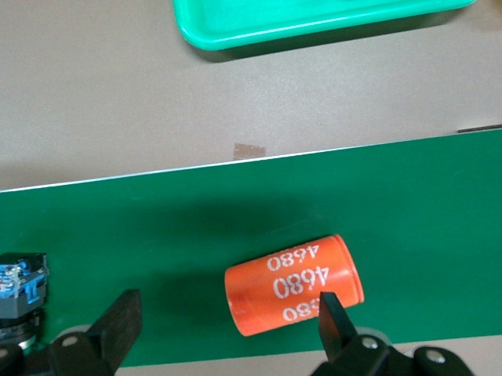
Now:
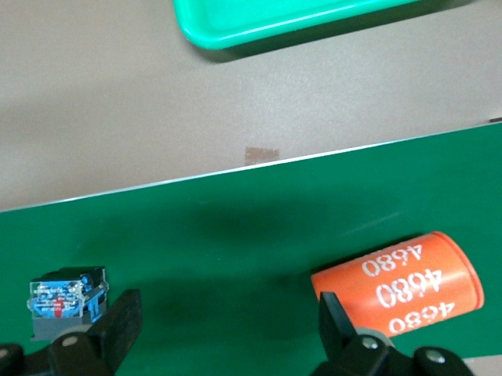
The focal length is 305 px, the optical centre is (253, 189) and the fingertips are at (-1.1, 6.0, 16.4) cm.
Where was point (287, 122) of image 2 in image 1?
[274, 122]
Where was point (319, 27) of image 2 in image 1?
[309, 35]
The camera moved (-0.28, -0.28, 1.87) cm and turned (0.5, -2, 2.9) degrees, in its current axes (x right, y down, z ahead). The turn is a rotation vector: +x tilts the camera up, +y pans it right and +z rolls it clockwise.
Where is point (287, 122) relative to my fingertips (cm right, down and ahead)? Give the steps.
In image 1: (274, 122)
Lens distortion: small
With the camera's turn undone = (274, 122) rotated by (-0.5, 2, -2.9) degrees = (281, 123)
Disparity in x = 281 − 287 = -6 px, too small to triangulate
Depth by eye ≈ 25.7 cm
Right of the camera = (x − centre x) × depth / focal length = (287 − 253) × 25.7 / 305 = 2.9 cm
Down from the camera = (y − centre y) × depth / focal length = (122 − 189) × 25.7 / 305 = -5.6 cm
From the fingertips = (right, down, depth) − fingertips = (2.9, -5.6, 25.7) − (-1.1, 6.0, 16.4) = (4.0, -11.6, 9.3) cm
If I closed now, would that point be between the fingertips? no
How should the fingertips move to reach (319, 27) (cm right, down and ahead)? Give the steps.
In image 1: (309, 35)
Lens distortion: small
With the camera's turn undone = (309, 35) rotated by (-0.5, 2, -2.9) degrees = (312, 34)
Disparity in x = 312 − 319 = -7 px, too small to triangulate
Depth by eye ≈ 24.6 cm
Right of the camera ≈ 5.4 cm
Down from the camera ≈ -13.3 cm
From the fingertips = (right, down, depth) − fingertips = (5.4, -13.3, 24.6) − (-1.1, 6.0, 16.4) = (6.5, -19.3, 8.2) cm
If I closed now, would that point be between the fingertips? no
